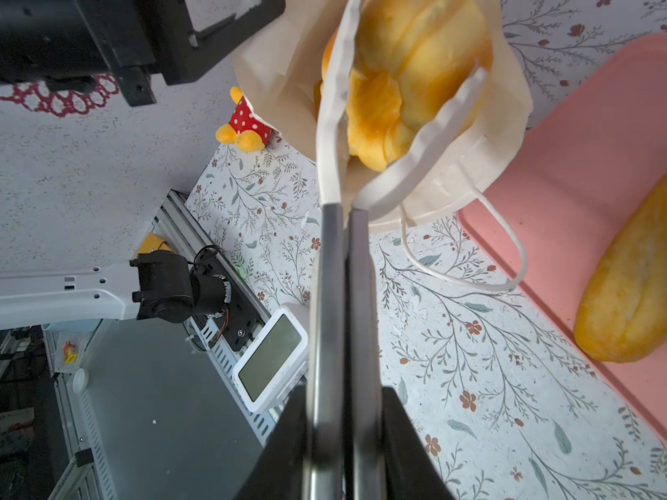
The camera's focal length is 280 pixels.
Q1. Which is closer to where the photo was taken from, the long baguette loaf at column 662, row 255 or the pink tray at column 641, row 108? Tell me briefly.
A1. The long baguette loaf is closest.

Q2. How far do you reckon the pink tray at column 641, row 108 is from the long baguette loaf at column 662, row 255? Tell me briefly.
A2. I'd say 6.4 inches.

Q3. How distant is the point at column 446, row 412 from the point at column 197, row 421? Tell me briefly.
A3. Roughly 16.4 inches.

Q4. How far away from the viewer does the point at column 197, row 421 sit? Tell me briefly.
A4. Roughly 19.6 inches.

Q5. Can you tell how far the point at column 583, row 178 is from the camera? Tell me briefly.
A5. It's roughly 11.2 inches from the lens.

Q6. whether the point at column 273, row 63 is farther from the viewer than the point at column 255, row 404
True or false?
A6. false

Q7. distance camera the point at column 553, row 98
Tell me briefly.
A7. It's roughly 12.4 inches from the lens.

Q8. From the camera, how far is the point at column 500, row 393? Tell me briefly.
A8. 11.5 inches.

